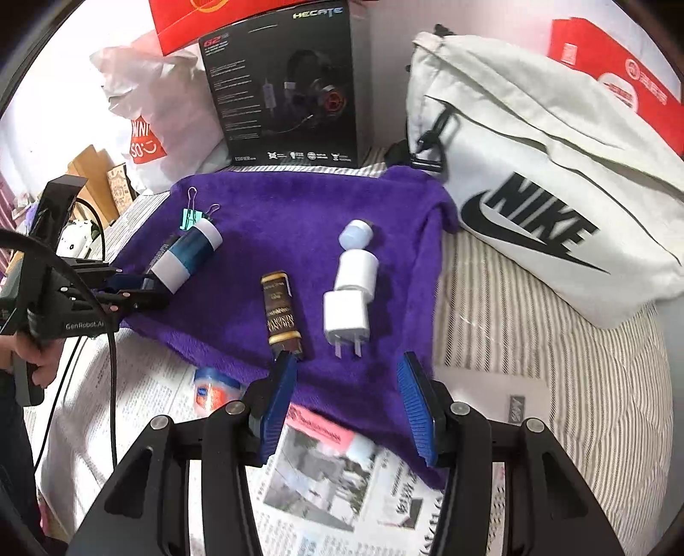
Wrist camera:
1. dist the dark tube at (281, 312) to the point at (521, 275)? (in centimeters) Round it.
Roughly 22 cm.
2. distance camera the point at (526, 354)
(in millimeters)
Approximately 169 mm.
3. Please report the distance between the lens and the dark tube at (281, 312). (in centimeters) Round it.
The camera is 19 cm from the dark tube at (281, 312).
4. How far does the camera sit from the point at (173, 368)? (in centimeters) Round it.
Approximately 18 cm.
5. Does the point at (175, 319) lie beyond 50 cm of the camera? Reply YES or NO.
NO
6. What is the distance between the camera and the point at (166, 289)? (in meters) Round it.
Approximately 0.20 m.
